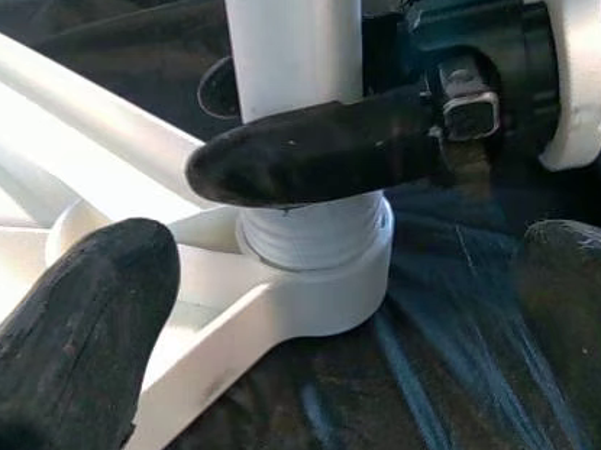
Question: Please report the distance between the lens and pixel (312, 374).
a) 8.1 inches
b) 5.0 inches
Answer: a

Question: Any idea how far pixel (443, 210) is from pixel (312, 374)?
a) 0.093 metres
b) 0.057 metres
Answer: a

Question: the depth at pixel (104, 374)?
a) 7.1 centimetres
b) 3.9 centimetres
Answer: a

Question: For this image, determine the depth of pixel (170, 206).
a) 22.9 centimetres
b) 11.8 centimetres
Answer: a

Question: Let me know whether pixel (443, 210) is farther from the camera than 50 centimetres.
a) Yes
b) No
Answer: b

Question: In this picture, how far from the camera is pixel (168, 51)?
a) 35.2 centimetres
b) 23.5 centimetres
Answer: a

